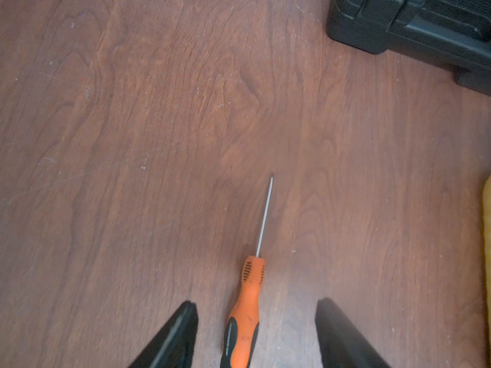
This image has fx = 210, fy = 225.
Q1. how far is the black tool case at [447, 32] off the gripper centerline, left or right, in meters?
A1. Looks like 0.179m right.

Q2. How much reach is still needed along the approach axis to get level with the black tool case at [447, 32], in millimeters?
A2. Roughly 175mm.

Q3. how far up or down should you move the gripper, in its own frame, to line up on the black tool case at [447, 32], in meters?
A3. Go 0.124m up.

